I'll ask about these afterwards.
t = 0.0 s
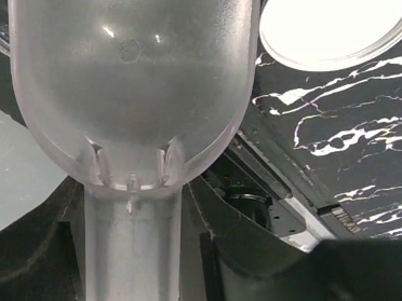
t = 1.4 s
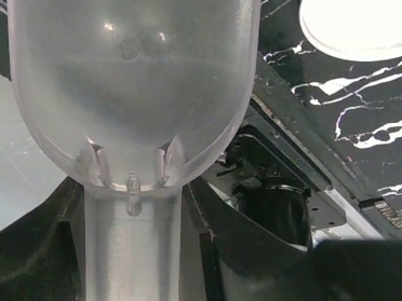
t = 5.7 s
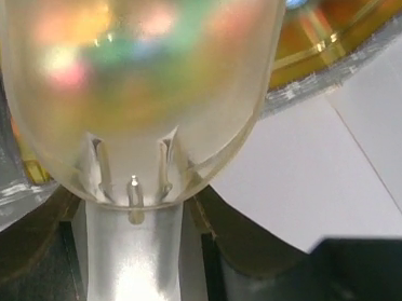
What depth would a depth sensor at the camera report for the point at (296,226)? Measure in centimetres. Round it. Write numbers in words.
Sixty-five centimetres

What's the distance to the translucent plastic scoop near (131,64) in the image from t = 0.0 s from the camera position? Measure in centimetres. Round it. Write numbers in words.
Ten centimetres

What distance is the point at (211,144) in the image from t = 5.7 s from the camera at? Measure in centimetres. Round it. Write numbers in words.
Twelve centimetres

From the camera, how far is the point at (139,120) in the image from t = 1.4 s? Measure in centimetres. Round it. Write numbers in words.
Eleven centimetres

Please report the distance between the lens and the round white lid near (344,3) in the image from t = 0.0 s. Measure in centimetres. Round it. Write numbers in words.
Twenty-six centimetres

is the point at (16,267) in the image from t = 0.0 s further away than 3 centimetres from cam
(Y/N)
Y

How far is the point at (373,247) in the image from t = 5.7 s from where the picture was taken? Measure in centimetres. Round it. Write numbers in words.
Four centimetres

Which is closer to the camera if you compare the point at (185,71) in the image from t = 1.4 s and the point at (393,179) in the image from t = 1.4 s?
The point at (185,71) in the image from t = 1.4 s

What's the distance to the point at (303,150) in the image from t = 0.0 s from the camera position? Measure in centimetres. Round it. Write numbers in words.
Thirty-nine centimetres

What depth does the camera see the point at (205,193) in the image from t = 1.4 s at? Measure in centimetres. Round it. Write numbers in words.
Twelve centimetres

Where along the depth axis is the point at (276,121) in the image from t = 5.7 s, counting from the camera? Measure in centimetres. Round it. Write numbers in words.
Sixty-eight centimetres

